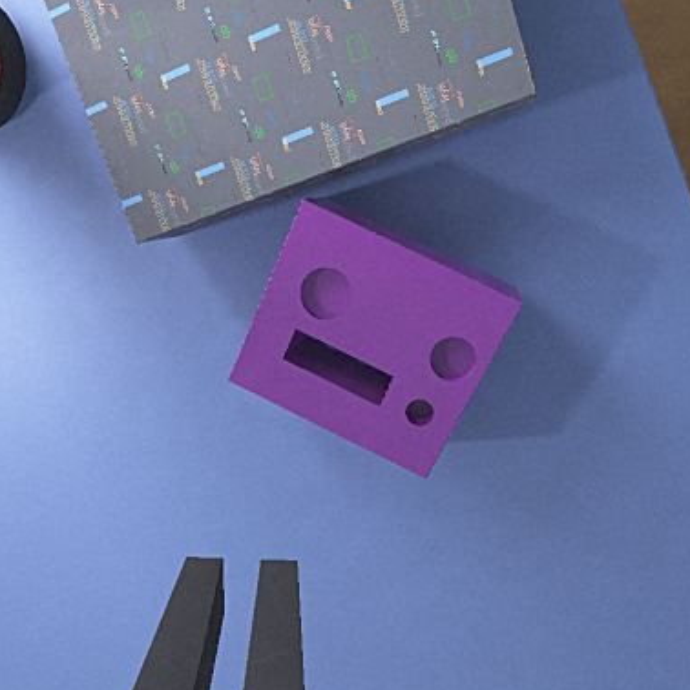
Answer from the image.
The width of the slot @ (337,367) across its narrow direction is 2 centimetres.
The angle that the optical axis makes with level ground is 74 degrees.
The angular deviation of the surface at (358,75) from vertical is 90 degrees.
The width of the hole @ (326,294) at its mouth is 3 centimetres.
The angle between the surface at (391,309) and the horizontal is 0 degrees.
